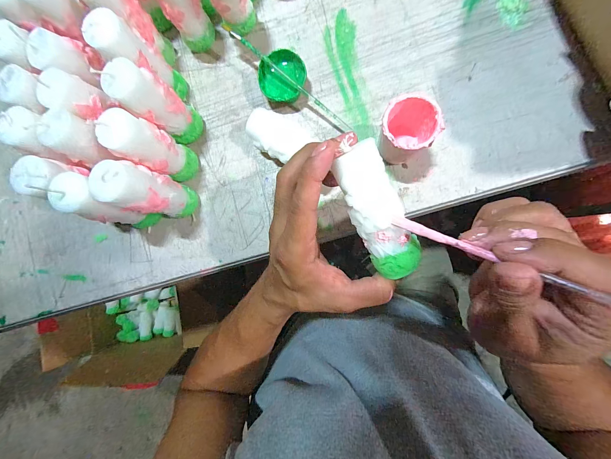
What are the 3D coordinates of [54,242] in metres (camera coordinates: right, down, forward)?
(-0.334, 0.017, 0.352)

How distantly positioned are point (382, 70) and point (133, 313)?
124.6 centimetres

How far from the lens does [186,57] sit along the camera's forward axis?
341mm

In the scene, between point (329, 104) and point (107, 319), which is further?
point (107, 319)

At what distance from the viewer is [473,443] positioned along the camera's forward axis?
19.3cm

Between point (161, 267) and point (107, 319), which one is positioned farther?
point (107, 319)

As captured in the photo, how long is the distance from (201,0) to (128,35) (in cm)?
11.0

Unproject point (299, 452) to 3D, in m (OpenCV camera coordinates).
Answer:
(-0.005, 0.167, 0.197)

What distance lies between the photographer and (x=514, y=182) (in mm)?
283

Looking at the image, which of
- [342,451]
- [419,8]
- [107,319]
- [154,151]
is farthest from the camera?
[107,319]

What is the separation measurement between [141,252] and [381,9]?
415 millimetres

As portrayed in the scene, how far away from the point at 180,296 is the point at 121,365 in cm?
44.8

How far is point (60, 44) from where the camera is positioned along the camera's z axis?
250 mm

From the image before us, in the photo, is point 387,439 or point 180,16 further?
point 180,16

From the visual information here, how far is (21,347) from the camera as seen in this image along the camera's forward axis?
1.26 meters

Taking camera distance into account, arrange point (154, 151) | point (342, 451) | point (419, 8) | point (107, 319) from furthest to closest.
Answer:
point (107, 319), point (419, 8), point (154, 151), point (342, 451)

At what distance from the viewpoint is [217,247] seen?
0.32 metres

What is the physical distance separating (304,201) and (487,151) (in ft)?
0.77

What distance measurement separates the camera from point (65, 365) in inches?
38.14

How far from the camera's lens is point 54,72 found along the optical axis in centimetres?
24.3

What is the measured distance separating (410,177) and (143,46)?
31.2 centimetres

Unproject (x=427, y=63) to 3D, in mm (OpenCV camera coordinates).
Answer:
(138, -187, 298)

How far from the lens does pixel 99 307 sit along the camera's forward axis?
0.97m
